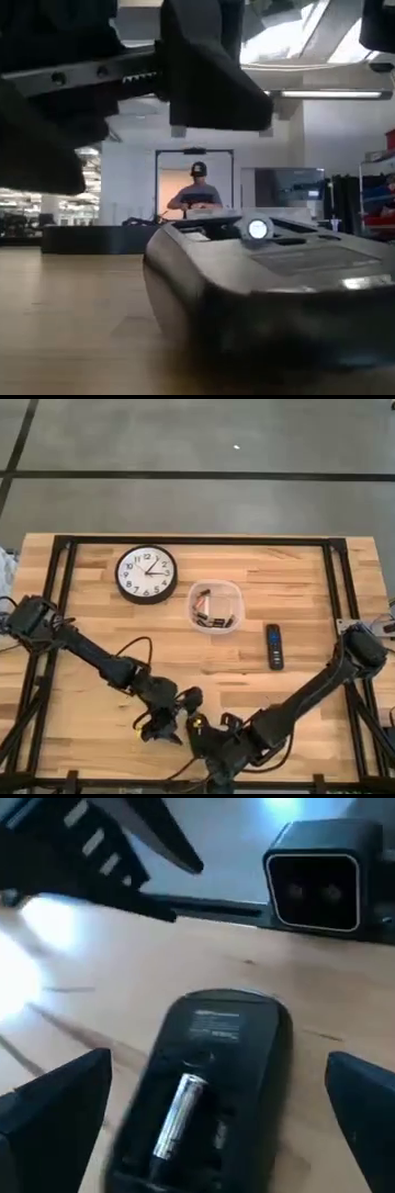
how far ahead along the gripper direction is the battery at <179, 1118>
Tell me briefly. -> 1.5 cm in the pointing direction.
how far ahead along the gripper direction is the upturned mouse at <208, 1092>
Tell me briefly. -> 2.5 cm in the pointing direction.
So is the battery at <179, 1118> left of the fingers, or right of them? Tell me briefly. -> Left for the battery at <179, 1118>.
Work out how much the end effector should move sideways and vertically to point at the upturned mouse at <208, 1092>. Tell me briefly. -> Jog 0.3 cm left and 2.6 cm down.
